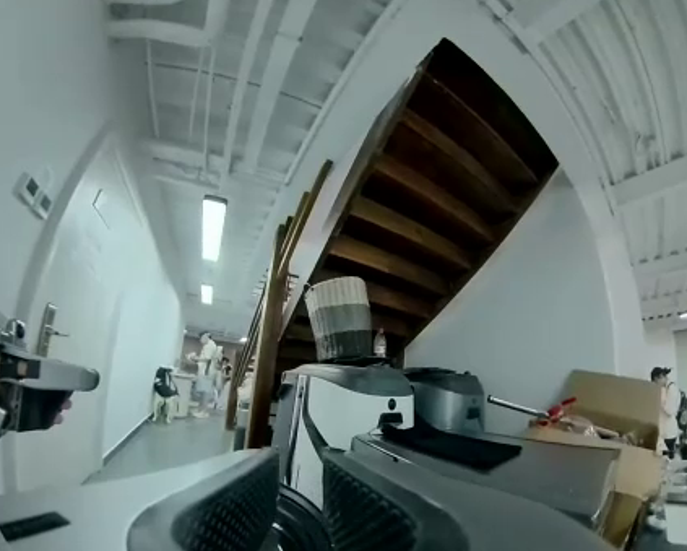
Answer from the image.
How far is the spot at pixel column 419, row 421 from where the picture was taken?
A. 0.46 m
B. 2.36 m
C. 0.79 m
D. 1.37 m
D
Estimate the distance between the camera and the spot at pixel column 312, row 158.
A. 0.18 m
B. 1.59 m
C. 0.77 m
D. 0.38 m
B
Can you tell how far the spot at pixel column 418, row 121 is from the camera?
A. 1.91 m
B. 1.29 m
B
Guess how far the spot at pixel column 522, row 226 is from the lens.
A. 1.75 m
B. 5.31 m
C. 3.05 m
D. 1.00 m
A
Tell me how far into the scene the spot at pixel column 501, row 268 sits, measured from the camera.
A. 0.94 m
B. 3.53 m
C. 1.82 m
C
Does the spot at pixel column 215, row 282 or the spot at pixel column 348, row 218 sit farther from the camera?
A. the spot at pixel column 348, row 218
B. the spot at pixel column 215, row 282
B
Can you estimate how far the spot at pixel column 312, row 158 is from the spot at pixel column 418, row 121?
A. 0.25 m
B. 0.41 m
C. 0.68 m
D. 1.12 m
C
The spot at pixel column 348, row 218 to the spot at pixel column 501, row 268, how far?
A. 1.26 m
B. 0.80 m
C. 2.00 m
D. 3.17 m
A
